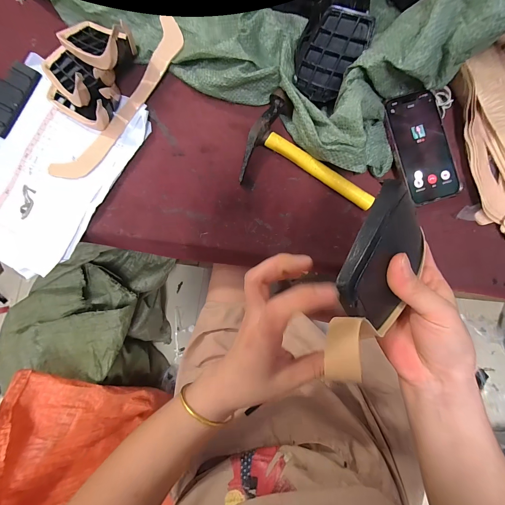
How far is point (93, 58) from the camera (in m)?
0.344
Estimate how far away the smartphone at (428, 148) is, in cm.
33.8
